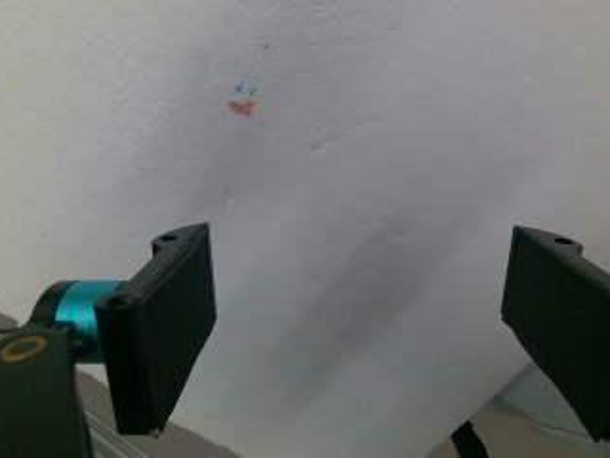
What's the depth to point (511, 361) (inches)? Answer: Around 6.0 in.
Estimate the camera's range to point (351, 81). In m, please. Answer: 0.137 m from the camera.
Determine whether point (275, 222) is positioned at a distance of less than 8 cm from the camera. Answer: nope
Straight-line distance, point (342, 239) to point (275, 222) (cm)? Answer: That's roughly 2.5 cm.
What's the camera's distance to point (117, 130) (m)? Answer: 0.150 m, roughly.
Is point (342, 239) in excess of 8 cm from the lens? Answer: yep
